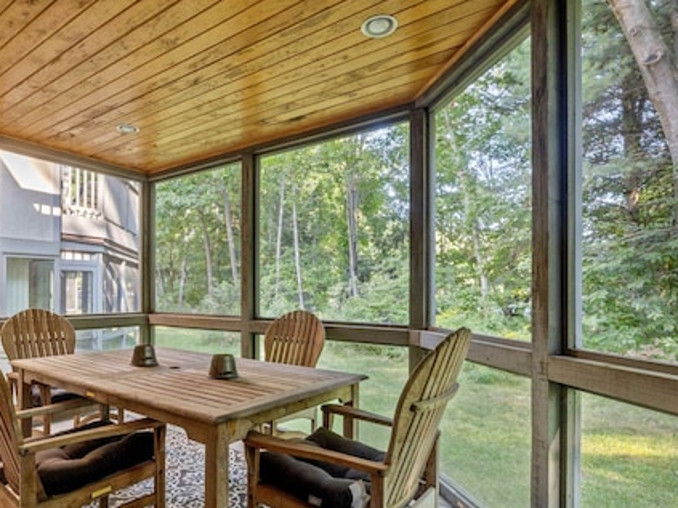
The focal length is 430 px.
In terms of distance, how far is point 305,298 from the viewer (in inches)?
143

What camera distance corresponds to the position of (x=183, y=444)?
3271 millimetres

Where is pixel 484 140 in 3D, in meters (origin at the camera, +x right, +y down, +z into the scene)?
(0.79, -0.62, 2.57)

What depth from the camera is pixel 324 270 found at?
139 inches

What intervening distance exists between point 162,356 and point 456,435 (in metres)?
1.94

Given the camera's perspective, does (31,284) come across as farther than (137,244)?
No

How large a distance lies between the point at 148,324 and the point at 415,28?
3.88 metres

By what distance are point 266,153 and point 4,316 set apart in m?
2.75

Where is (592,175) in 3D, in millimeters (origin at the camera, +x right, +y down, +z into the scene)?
(989, -300, 1884)

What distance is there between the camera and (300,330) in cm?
299

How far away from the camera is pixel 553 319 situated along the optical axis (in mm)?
1875

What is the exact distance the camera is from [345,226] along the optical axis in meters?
3.42

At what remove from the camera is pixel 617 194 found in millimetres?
1773

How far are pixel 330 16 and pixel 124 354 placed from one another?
93.5 inches

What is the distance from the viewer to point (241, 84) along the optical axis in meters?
2.81

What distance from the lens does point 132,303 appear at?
457 centimetres

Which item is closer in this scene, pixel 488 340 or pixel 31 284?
pixel 488 340

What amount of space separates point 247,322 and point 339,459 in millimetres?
2611

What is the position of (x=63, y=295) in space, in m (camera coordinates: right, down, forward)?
(-2.78, 0.42, 3.95)

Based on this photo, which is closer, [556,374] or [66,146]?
[556,374]

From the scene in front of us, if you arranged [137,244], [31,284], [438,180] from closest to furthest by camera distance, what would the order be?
[438,180], [31,284], [137,244]

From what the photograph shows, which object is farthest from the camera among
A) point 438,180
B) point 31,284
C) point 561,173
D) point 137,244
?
point 137,244

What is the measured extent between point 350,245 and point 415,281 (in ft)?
2.07
